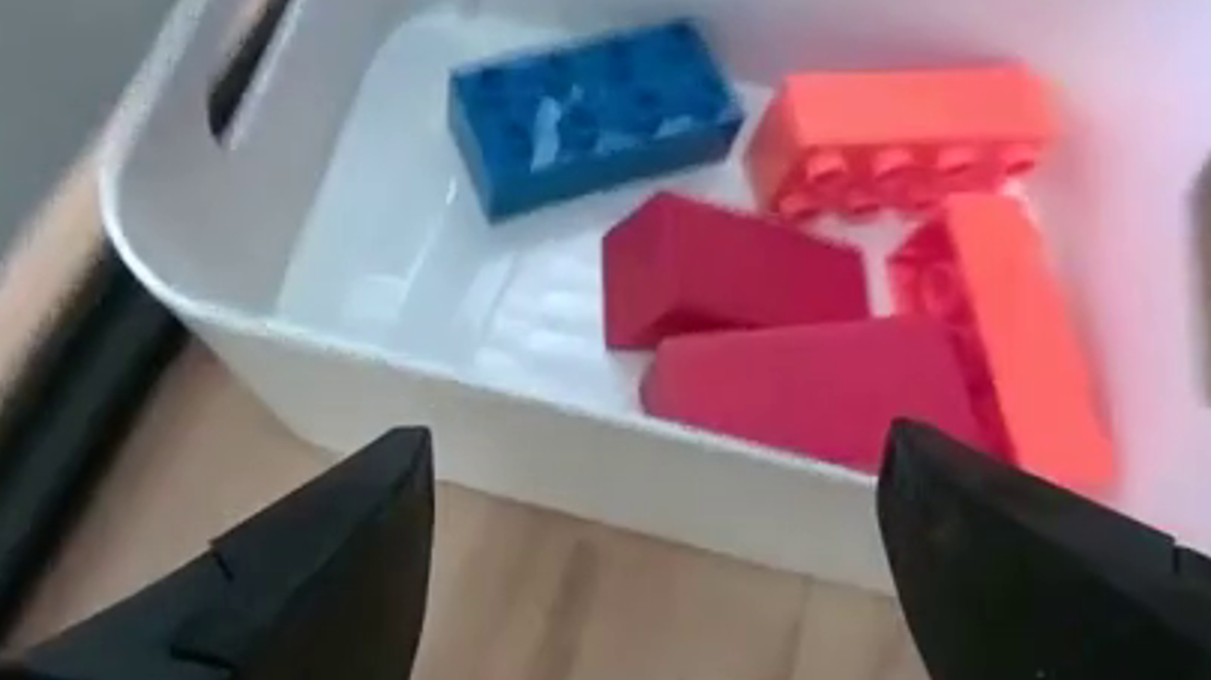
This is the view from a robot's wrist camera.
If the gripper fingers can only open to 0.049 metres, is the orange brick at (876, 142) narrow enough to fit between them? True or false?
true
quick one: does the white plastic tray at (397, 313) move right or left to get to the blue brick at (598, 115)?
right
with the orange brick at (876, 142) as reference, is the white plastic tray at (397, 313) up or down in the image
down
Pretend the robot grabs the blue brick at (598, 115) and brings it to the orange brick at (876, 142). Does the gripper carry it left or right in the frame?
right
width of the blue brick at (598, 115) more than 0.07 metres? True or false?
false
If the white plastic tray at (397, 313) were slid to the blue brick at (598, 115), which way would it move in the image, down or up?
up
